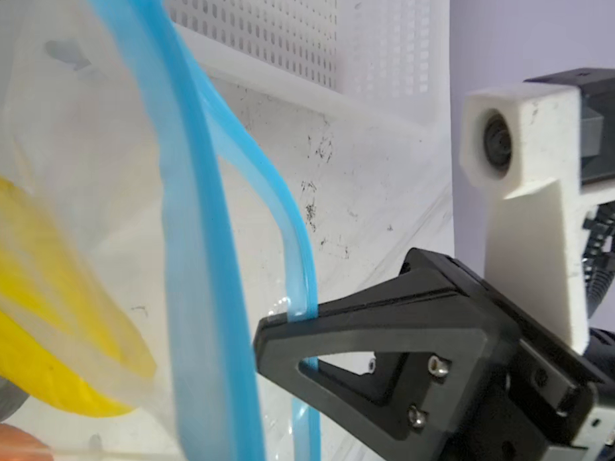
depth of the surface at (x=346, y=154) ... 51 cm.
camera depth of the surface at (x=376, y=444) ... 17 cm.
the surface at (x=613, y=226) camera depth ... 17 cm.
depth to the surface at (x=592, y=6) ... 66 cm.
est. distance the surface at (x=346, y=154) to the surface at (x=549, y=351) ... 38 cm.
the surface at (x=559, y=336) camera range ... 16 cm.
